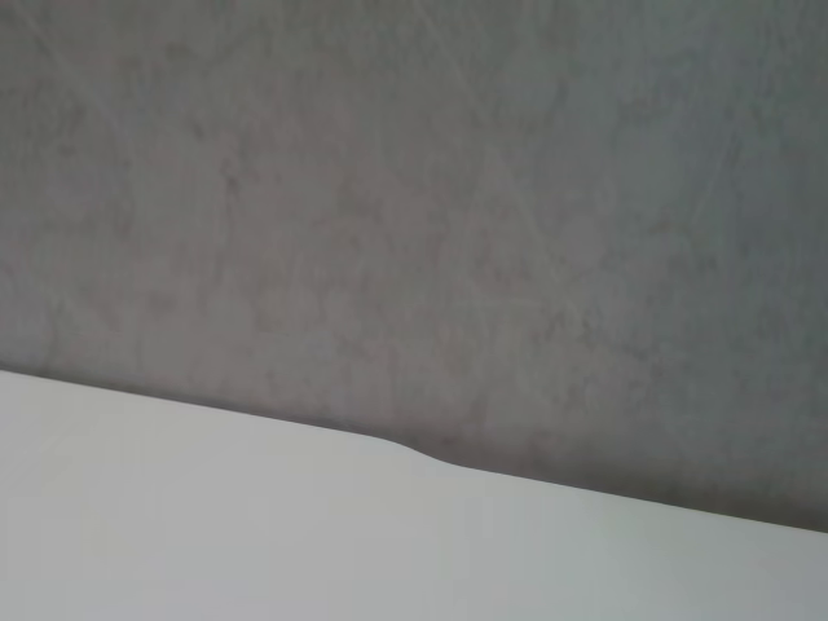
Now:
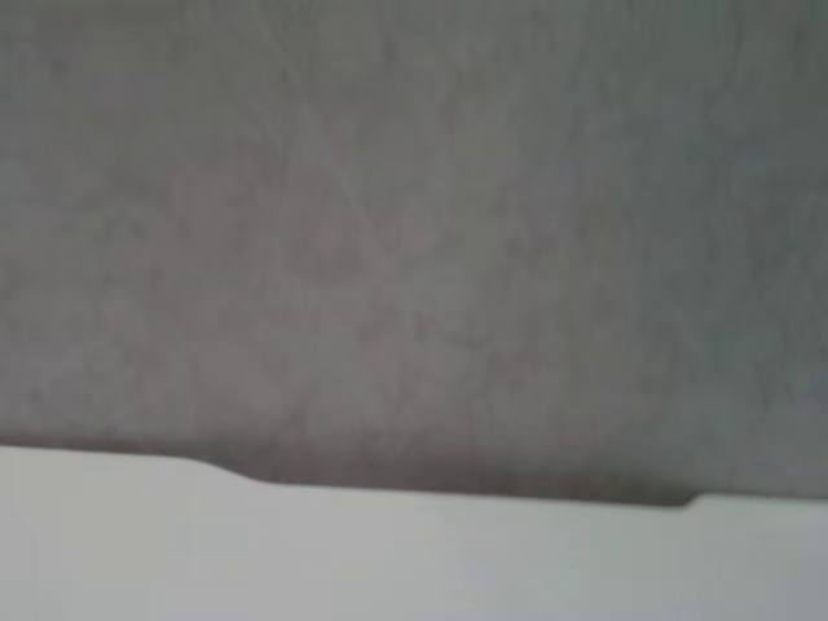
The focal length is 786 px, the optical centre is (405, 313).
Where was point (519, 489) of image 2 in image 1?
[682, 504]
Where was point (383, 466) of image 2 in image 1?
[550, 467]
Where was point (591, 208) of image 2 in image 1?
[746, 231]
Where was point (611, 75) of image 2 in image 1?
[760, 111]
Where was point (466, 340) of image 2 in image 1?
[628, 351]
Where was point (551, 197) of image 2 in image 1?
[707, 220]
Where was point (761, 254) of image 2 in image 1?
out of view
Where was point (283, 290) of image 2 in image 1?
[467, 296]
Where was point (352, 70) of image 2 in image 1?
[529, 112]
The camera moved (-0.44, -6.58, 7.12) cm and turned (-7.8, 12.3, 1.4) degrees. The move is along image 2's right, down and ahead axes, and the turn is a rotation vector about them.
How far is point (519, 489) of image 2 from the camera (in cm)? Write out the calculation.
In image 1: (682, 504)
Lens distortion: small
Corrected for the turn = (682, 504) rotated by (7.8, -12.3, -1.4) degrees = (502, 382)
Parallax in y = 382 - 489 = -107 px
Pixels from centre = 382 - 313 = 69 px
Depth = (focal length * move down - pixels from centre * move ahead) / parallax = (786 * (-6.58) - 69 * 7.12) / (-107) = (-5171.88 - 491.28) / (-107) = -5663.16 / (-107) = 52.9 cm
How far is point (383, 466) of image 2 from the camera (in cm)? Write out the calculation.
In image 1: (550, 467)
Lens distortion: small
Corrected for the turn = (550, 467) rotated by (7.8, -12.3, -1.4) degrees = (381, 355)
Parallax in y = 355 - 466 = -111 px
Pixels from centre = 355 - 313 = 42 px
Depth = (focal length * move down - pixels from centre * move ahead) / parallax = (786 * (-6.58) - 42 * 7.12) / (-111) = (-5171.88 - 299.04) / (-111) = -5470.92 / (-111) = 49.3 cm
